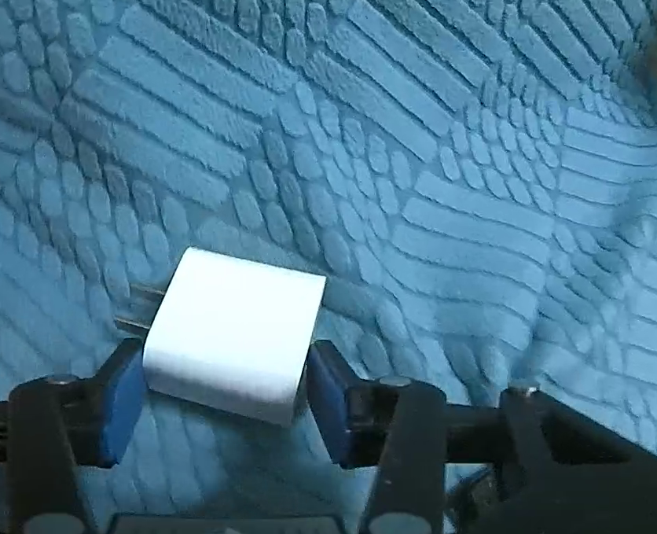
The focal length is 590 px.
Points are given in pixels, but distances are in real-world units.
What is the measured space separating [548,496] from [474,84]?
0.19 m

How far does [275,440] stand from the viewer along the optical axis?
0.573ft

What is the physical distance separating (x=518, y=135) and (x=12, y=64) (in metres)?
0.20

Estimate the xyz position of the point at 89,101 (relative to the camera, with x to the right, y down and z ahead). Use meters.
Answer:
(-0.077, -0.054, 0.176)

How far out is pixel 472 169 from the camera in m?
0.23

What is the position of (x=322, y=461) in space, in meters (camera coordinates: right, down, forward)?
(0.000, 0.059, 0.174)

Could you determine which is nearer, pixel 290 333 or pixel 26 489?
pixel 26 489

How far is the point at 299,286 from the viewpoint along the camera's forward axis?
15.8 centimetres

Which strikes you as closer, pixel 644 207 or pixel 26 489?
pixel 26 489

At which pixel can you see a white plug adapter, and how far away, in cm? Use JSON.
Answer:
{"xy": [234, 340], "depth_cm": 14.7}

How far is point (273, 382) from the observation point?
14.3 centimetres

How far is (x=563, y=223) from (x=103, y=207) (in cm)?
17.8

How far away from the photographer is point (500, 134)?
9.61 inches

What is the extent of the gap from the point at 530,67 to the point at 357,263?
0.12 meters

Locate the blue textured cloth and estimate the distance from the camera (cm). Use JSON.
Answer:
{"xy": [309, 77], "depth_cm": 20.9}

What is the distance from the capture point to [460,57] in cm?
22.2

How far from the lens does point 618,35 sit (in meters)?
0.25

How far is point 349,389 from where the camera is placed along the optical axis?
11.7 centimetres

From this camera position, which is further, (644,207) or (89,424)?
(644,207)
